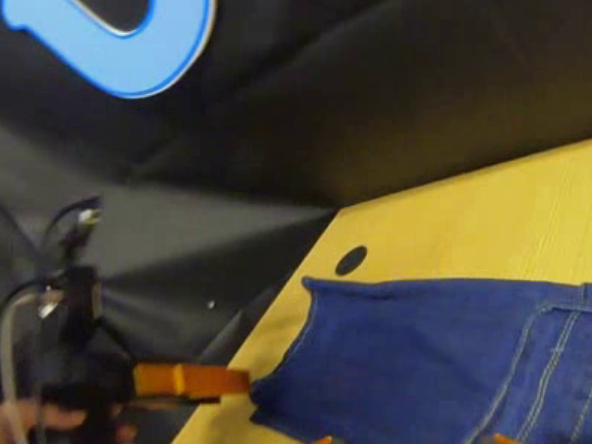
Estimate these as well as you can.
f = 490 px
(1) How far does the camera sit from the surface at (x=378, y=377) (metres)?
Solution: 0.36
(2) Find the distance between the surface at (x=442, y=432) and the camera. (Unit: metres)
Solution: 0.27
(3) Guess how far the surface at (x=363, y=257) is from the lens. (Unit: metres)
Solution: 0.55
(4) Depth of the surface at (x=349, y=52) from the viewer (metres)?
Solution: 0.40
